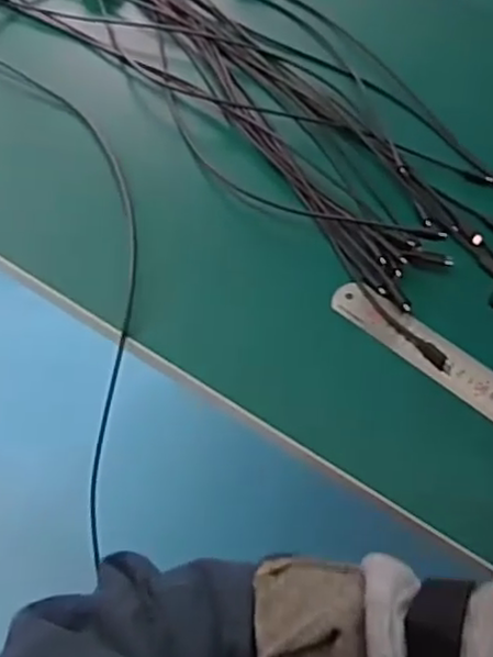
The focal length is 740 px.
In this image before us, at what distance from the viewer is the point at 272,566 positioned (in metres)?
0.326

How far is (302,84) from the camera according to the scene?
0.774 m

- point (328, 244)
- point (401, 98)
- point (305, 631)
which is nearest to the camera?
point (305, 631)

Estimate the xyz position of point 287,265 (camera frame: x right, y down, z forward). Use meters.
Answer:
(0.036, -0.053, 0.629)

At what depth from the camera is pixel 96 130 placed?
0.727m

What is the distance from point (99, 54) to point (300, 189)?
0.287 metres

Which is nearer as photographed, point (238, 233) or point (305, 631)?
point (305, 631)

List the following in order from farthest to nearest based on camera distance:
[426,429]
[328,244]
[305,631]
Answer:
1. [328,244]
2. [426,429]
3. [305,631]

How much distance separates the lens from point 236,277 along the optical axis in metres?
0.626

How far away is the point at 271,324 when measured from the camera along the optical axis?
599mm

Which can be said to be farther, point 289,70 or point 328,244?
point 289,70

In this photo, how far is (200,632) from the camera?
30.7 cm

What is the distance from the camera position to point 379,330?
1.908 feet

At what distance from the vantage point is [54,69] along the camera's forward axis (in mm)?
791

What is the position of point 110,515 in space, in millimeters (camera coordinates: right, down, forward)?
(-102, 146, 608)

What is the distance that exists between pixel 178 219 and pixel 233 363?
149mm

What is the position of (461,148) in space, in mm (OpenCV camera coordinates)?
(212, -178, 709)

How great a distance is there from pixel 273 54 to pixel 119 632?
65.7 centimetres

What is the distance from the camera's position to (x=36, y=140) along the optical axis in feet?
2.379

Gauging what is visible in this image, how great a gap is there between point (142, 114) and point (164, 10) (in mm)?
197

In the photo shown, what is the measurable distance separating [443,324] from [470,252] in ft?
0.269

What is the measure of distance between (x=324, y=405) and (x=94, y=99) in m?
0.400

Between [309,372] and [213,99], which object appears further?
[213,99]
